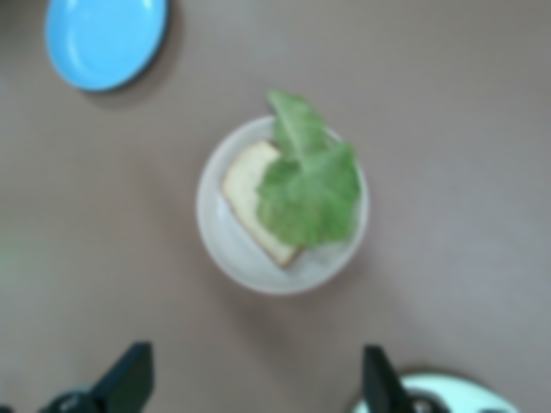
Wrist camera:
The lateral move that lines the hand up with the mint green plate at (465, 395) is 19 centimetres to the right.
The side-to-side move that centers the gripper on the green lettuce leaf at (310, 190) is 4 centimetres to the right.
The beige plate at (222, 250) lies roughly 27 centimetres from the fingertips.
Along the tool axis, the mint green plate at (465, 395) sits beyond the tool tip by 16 centimetres.
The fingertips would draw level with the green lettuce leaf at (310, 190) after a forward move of 19 centimetres.
